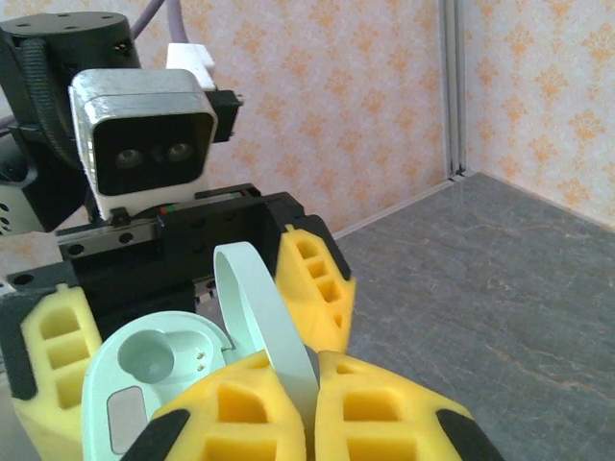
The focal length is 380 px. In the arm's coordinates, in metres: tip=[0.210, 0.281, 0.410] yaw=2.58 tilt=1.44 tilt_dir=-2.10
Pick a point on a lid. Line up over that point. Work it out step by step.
Lid: at (257, 317)
Where the gripper would land: (312, 368)
Offset right in the picture ≈ -0.007 m
Offset up in the picture ≈ -0.001 m
Picture right, in the arm's axes = (cos(yaw), sin(yaw)) = (cos(2.58), sin(2.58)) = (-0.846, 0.533)
Picture up, in the arm's axes = (-sin(yaw), cos(yaw)) = (-0.533, -0.846)
Move = offset right × picture right + offset up × picture up = -0.007 × (-0.846, 0.533) + (-0.001) × (-0.533, -0.846) = (0.006, -0.003) m
New position = tip + move = (0.210, 0.281) + (0.006, -0.003) = (0.216, 0.278) m
Length of the move = √(0.006² + (-0.003)²) = 0.007 m
Lined up already (within 0.02 m)? 0.007 < 0.02, so yes
